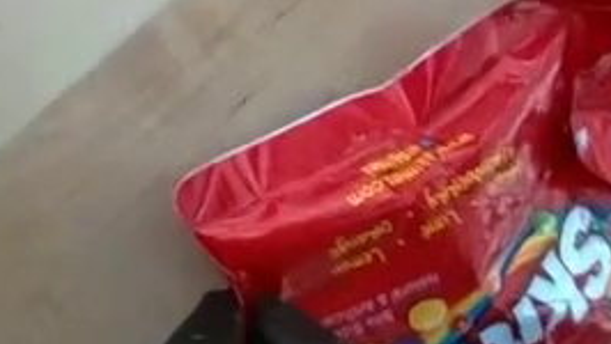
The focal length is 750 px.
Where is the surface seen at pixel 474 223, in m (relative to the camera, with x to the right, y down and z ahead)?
(0.023, 0.007, 0.111)

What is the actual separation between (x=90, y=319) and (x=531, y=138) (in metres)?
0.071

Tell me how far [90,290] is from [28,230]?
12mm

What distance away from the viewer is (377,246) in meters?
0.106

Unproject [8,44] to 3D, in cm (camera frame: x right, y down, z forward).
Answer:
(-3.7, -1.6, 8.9)

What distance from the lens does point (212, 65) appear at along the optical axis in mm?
103

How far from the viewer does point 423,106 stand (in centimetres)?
11.3

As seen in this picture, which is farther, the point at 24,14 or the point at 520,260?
the point at 520,260

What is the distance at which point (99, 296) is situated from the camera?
0.098 m

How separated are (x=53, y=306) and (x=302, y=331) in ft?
0.108

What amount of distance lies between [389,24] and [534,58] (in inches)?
0.89

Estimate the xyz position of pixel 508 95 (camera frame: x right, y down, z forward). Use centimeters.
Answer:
(2.9, -1.1, 11.7)

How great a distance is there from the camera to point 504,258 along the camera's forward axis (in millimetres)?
115

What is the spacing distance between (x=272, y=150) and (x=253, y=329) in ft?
0.080

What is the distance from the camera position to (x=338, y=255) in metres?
0.104

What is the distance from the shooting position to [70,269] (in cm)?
9.5

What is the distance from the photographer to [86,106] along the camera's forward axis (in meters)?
0.094

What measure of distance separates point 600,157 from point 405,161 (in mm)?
36

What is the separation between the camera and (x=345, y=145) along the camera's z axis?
0.351 feet

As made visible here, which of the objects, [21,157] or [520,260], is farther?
[520,260]
